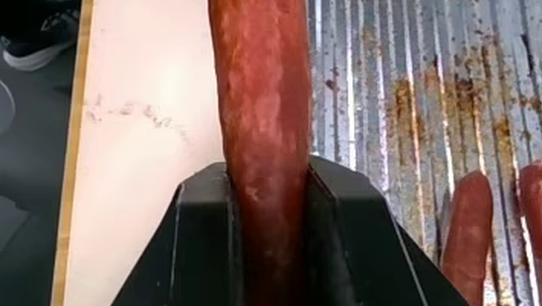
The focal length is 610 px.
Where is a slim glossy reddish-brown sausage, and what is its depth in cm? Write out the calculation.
Location: (260, 129)
Opposite edges: (224, 159), (308, 153)
Span in the image = √((308 − 224)² + (159 − 153)²) = 84 px
Physical span ≈ 1.2 cm
Distance from the camera = focal length × physical span ÷ span in the image = 610 × 1.2 ÷ 84 = 8.7 cm
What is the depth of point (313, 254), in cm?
8.3
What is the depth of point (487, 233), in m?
0.211
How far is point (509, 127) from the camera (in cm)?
23.8
